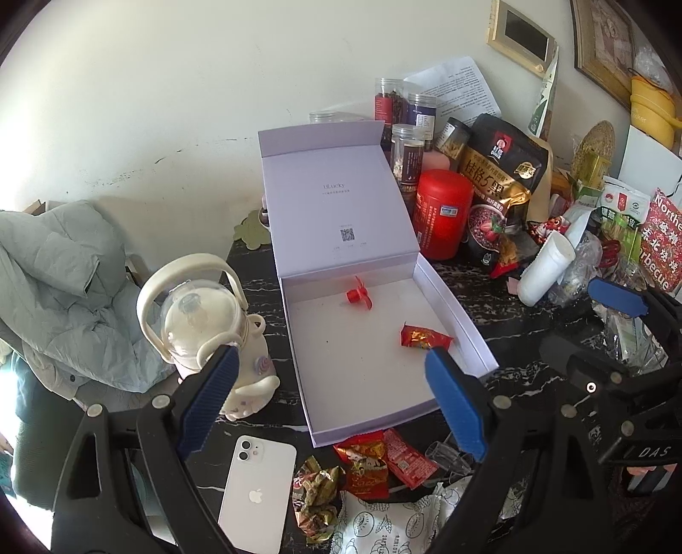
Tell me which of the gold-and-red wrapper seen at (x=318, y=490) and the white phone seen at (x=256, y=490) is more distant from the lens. The white phone.
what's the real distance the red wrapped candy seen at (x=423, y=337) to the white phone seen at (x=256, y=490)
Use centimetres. Approx. 27.3 centimetres.
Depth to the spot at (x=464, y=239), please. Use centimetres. Approx. 47.4 centimetres.
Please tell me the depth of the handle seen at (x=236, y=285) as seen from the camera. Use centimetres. Approx. 21.4 centimetres.
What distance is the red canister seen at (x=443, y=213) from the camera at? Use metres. Approx. 0.406 metres.
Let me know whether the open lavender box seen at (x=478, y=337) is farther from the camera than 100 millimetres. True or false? True.
